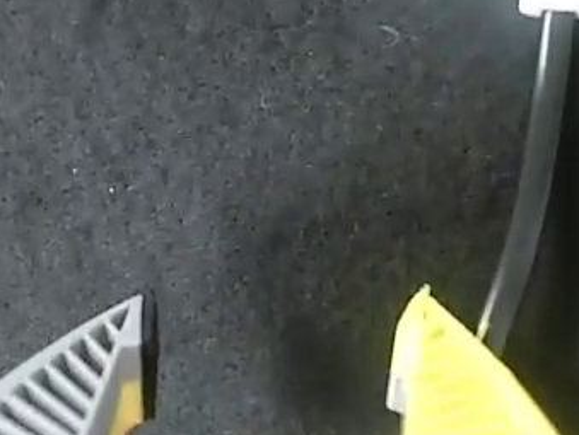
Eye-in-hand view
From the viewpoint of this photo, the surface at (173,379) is 148 mm away.
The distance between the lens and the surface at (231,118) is 149 mm.
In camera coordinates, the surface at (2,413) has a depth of 96 mm.
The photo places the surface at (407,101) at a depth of 142 mm.
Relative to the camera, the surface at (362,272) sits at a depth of 142 mm.
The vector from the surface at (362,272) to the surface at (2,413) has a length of 69 mm.
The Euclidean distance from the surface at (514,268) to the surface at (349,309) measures 28 mm.
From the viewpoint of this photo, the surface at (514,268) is 136 mm away.
